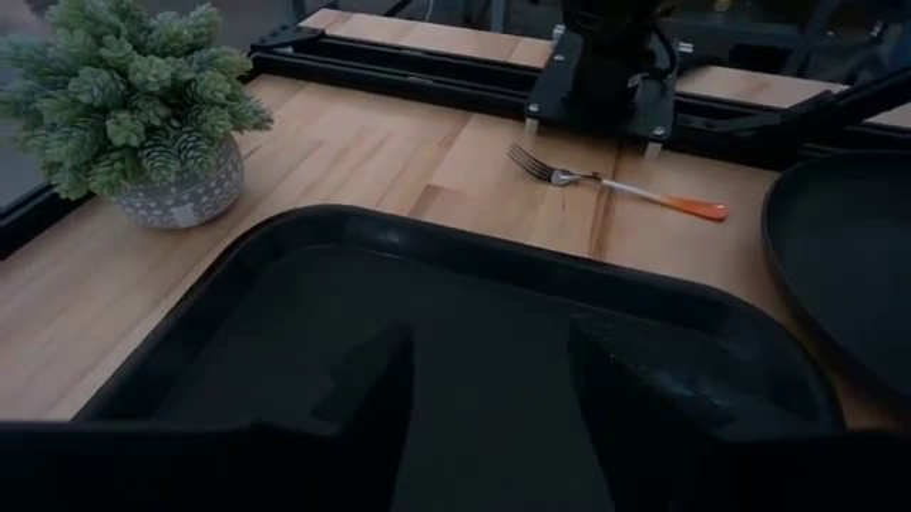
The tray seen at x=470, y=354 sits 6.6 in from the gripper's fingertips.
